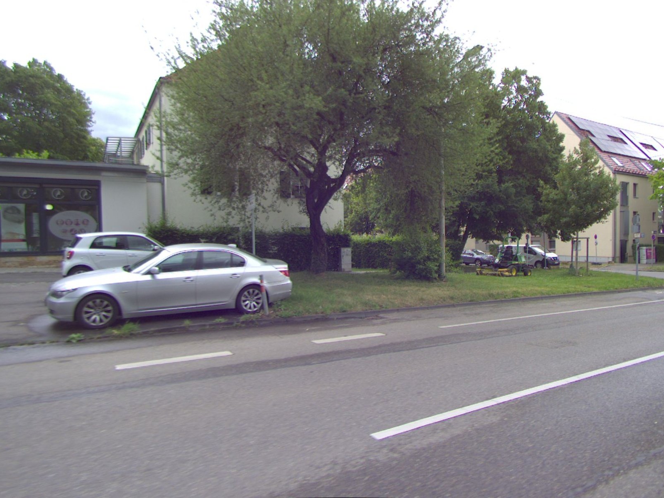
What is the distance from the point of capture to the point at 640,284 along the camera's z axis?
16931 mm

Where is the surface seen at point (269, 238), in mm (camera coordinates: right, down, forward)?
(-2932, -481, 19471)

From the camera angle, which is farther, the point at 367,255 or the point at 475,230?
the point at 475,230

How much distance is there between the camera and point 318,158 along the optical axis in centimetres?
1216

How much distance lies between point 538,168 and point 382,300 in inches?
756

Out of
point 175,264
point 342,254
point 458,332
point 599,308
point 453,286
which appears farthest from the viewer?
point 342,254

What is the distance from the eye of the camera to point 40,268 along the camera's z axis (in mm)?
15351

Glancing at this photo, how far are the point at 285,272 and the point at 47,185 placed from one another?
42.0 ft

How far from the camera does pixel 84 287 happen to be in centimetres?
749

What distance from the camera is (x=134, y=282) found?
25.9 feet

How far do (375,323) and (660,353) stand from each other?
468 cm

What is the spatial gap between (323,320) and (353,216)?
5307 centimetres

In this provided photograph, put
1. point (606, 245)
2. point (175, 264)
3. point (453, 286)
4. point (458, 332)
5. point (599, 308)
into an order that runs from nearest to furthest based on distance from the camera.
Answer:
point (458, 332) < point (175, 264) < point (599, 308) < point (453, 286) < point (606, 245)

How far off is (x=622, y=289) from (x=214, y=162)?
1545 centimetres

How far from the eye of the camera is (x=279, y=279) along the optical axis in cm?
930

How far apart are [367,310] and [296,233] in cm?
1100

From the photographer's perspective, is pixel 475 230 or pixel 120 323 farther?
pixel 475 230

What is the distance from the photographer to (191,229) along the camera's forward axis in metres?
17.8

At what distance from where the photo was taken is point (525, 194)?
2409cm

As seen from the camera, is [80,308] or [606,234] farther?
[606,234]

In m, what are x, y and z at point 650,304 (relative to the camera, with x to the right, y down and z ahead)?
(9.18, 1.53, 11.40)

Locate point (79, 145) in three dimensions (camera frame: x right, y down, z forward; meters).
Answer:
(-21.69, -8.51, 36.04)

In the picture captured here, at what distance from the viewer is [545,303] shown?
11.4 m
